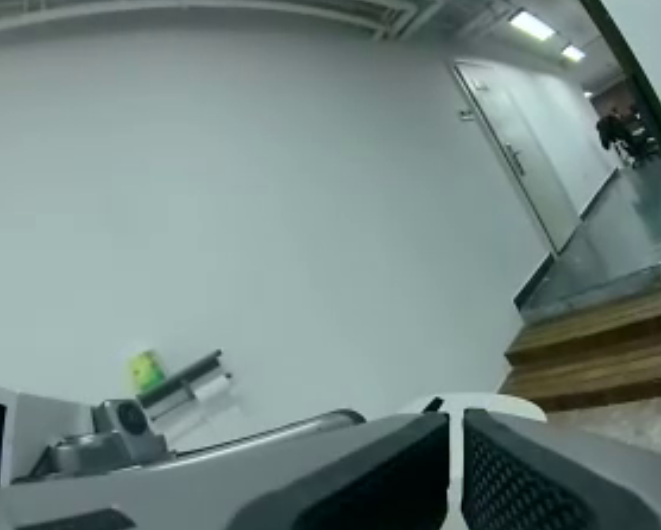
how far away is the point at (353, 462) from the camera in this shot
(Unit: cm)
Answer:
8.2 cm.
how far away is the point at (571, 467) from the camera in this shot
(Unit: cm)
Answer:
6.0 cm.
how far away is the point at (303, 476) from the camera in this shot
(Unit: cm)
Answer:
7.8 cm.
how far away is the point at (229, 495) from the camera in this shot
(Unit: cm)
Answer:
7.1 cm.
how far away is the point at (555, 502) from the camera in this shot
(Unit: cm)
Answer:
5.7 cm.
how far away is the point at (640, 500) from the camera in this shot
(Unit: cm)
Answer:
4.4 cm.
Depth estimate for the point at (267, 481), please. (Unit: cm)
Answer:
7.6 cm.
